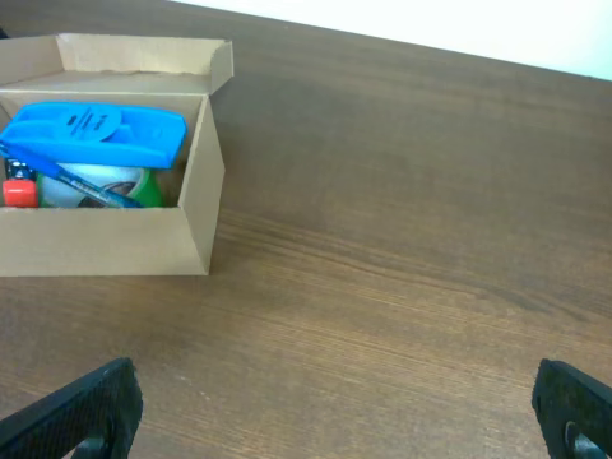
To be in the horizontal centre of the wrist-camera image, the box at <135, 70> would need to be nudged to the right.
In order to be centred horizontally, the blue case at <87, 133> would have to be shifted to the right.
